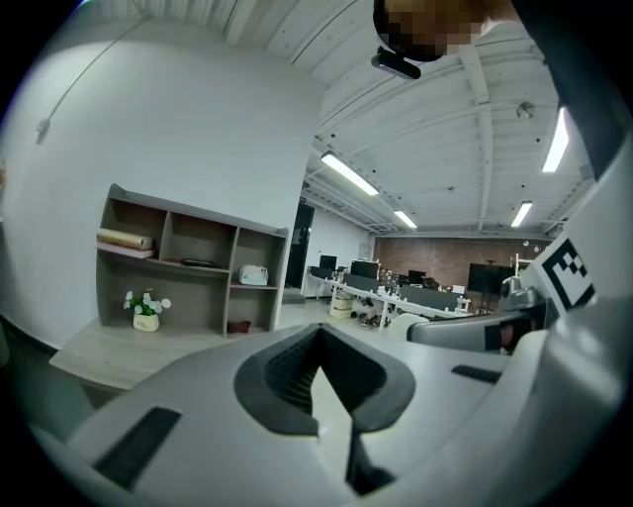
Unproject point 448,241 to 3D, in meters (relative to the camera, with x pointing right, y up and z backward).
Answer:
(3.851, 0.430, -3.552)

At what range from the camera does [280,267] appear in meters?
0.78

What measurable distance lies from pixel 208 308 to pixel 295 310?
2.56 m

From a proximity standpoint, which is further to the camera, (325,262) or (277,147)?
(325,262)

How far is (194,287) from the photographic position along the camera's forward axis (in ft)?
1.96

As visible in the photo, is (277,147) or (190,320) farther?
(277,147)

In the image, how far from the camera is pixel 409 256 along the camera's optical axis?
14.340 ft

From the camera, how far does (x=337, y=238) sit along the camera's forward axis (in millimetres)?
4435

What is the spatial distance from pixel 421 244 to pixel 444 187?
2435 millimetres

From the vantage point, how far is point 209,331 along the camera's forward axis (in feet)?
1.98

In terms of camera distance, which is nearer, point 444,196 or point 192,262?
point 192,262

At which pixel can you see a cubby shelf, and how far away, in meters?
[189,262], 0.497 meters

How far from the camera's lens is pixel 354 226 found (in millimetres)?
4830

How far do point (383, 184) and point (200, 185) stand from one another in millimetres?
2943

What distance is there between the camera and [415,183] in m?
2.27

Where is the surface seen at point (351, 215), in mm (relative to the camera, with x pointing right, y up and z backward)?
(1023, 1220, -4353)

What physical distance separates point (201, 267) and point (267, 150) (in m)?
0.74

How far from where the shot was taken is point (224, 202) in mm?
650
